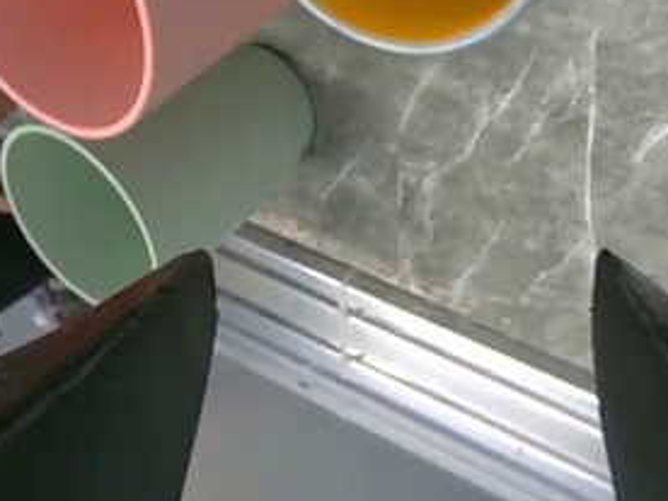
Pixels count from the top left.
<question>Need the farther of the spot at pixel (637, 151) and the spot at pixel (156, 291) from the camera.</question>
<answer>The spot at pixel (637, 151).</answer>
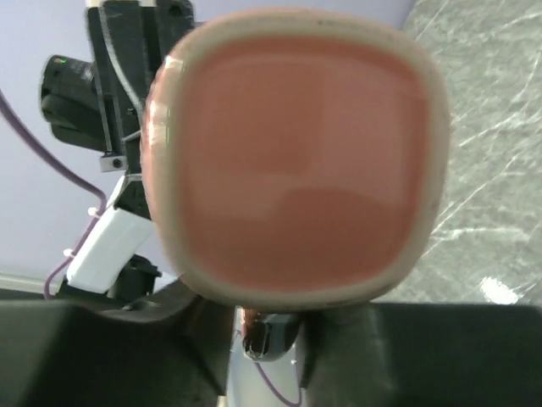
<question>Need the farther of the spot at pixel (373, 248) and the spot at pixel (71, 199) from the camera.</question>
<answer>The spot at pixel (71, 199).</answer>
